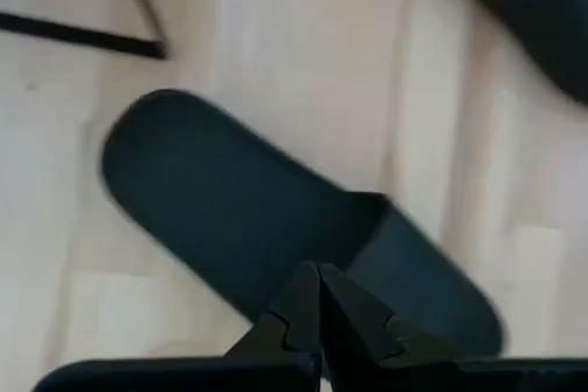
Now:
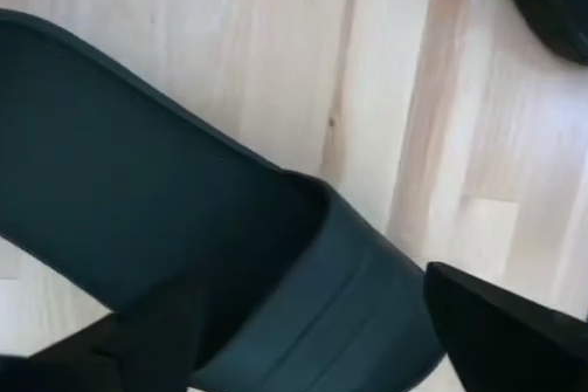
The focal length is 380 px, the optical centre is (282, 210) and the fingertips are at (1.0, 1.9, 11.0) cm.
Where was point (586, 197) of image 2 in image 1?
out of view
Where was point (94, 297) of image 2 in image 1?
[212, 287]
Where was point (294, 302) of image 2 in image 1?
[363, 281]
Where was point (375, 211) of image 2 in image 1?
[427, 227]
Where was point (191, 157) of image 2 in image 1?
[280, 182]
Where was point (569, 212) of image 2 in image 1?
out of view
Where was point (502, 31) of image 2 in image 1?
[529, 88]
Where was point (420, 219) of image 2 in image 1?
[467, 236]
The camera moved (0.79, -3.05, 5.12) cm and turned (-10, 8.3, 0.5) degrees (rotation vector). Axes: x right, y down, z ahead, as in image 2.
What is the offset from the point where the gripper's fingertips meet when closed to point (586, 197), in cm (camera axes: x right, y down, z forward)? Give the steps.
Match in image 1: out of view, so can't triangulate
Depth ≈ 24.3 cm
Right of the camera ≈ 19.7 cm
Down from the camera ≈ -0.8 cm
From the fingertips = (right, down, depth) − fingertips = (19.7, -0.8, 24.3) − (1.0, 1.9, 11.0) = (18.7, -2.7, 13.3) cm
Between the fingers? no
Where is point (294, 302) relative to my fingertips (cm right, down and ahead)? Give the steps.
Match in image 1: (363, 281)
Lens distortion: small
With the camera's turn undone = (363, 281) rotated by (10, -8.3, -0.5) degrees = (306, 213)
Parallax in y = 213 − 302 = -89 px
Pixels from centre = 213 − 210 = 3 px
Depth = (focal length × move down − pixels from centre × move ahead) ÷ parallax = (380 × (-3.05) − 3 × 5.12) ÷ (-89) = (-1159 − 15.36) ÷ (-89) = -1174.36 ÷ (-89) = 13.2 cm
Right of the camera = (x − centre x) × depth ÷ focal length = (294 − 282) × 13.2 ÷ 380 = 0.4 cm
Down from the camera = (y − centre y) × depth ÷ focal length = (302 − 210) × 13.2 ÷ 380 = 3.2 cm
From the fingertips = (right, down, depth) − fingertips = (0.4, 3.2, 13.2) − (1.0, 1.9, 11.0) = (-0.6, 1.3, 2.2) cm
Between the fingers? no
